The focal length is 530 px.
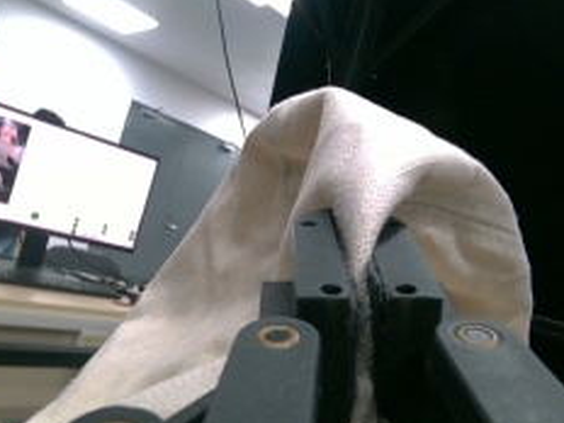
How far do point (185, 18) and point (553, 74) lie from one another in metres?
4.02

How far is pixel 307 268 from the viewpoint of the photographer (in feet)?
0.29

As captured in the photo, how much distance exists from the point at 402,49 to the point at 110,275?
55.78 inches

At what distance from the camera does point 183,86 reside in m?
5.39

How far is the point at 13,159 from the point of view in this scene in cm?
174.8

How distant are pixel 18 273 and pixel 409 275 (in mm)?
1850

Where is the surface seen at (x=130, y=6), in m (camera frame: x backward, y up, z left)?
(-4.507, 1.735, 1.282)

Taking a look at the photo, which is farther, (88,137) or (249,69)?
(249,69)

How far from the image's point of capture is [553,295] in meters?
1.15

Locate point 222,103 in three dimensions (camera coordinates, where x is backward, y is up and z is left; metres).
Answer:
(-5.711, 1.159, 0.636)

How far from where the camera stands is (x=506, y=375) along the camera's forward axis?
0.06m

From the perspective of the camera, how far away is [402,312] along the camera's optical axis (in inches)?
3.13

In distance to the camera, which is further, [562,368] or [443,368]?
[562,368]

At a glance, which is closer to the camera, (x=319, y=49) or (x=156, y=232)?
(x=319, y=49)

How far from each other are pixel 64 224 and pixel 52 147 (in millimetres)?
276

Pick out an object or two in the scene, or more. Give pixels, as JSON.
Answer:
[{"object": "hat", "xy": [407, 188]}]

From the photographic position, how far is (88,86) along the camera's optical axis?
15.391 ft

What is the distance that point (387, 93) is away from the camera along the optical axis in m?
1.67
